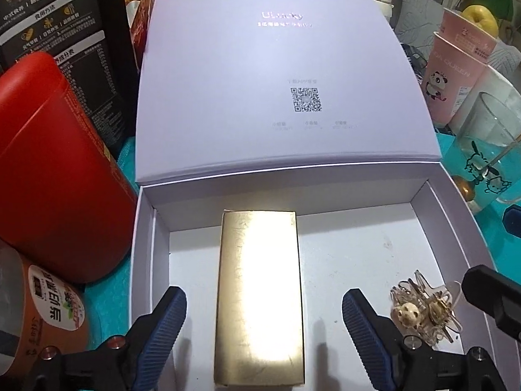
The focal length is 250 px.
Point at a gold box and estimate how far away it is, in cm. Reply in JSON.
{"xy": [259, 299], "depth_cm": 12.4}
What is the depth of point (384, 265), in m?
0.175
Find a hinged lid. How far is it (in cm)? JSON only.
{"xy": [280, 79], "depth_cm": 15.0}
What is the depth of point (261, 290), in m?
0.127
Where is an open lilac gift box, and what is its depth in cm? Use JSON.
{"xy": [454, 208], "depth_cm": 15.4}
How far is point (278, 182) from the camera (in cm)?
15.8
